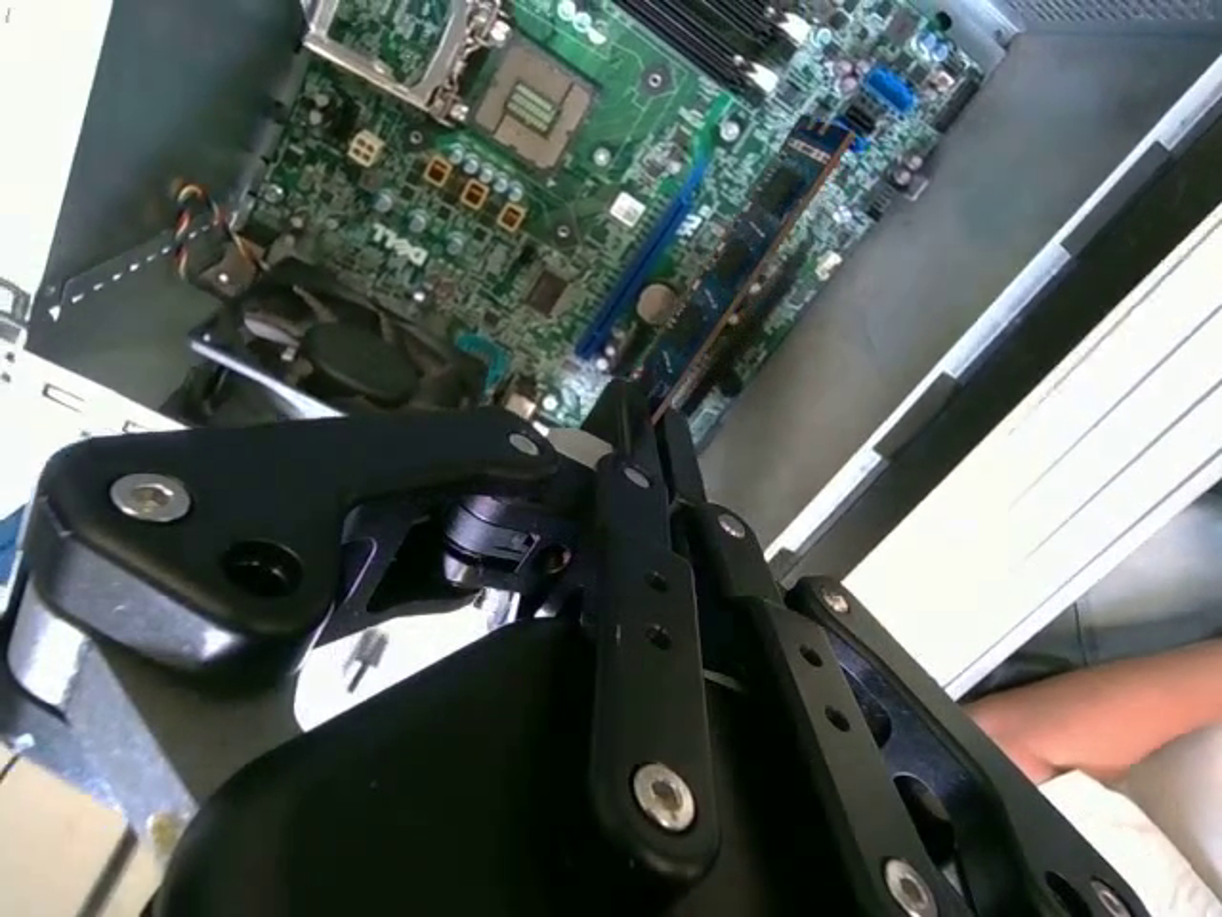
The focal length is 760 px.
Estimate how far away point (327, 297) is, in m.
0.294
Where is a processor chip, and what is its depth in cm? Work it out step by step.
Location: (531, 109)
Endpoints: (508, 148), (556, 61)
Span in the image = √((556 − 508)² + (148 − 61)²) = 99 px
Physical span ≈ 4.0 cm
Depth = focal length × physical span / span in the image = 760 × 4.0 / 99 = 30.7 cm
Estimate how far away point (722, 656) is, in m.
0.098
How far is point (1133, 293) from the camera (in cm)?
20.7
